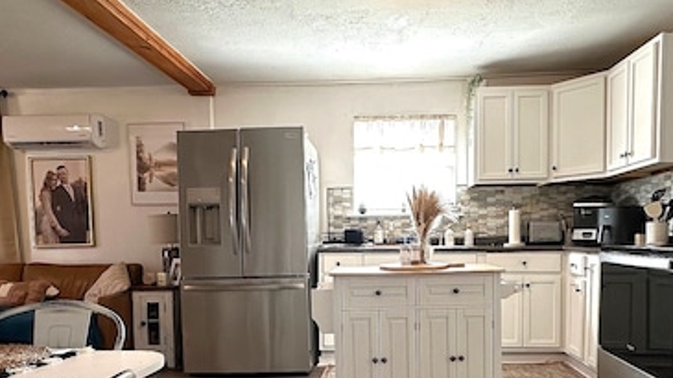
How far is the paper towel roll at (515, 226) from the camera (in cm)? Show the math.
Edges: (514, 208), (514, 245)
Actual size ~ 32.7 cm
Apparent size = 245 - 208 = 37 px
Focal length ~ 500 px
Depth = focal length * actual size / apparent size = 500 * 32.7 / 37 = 441.9 cm
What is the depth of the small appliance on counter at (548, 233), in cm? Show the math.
Edges: (528, 232), (564, 232)
Actual size ~ 31.9 cm
Apparent size = 564 - 528 = 36 px
Depth = focal length * actual size / apparent size = 500 * 31.9 / 36 = 443.1 cm
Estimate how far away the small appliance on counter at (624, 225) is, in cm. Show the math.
Edges: (597, 225), (644, 225)
Actual size ~ 35.8 cm
Apparent size = 644 - 597 = 47 px
Depth = focal length * actual size / apparent size = 500 * 35.8 / 47 = 380.9 cm
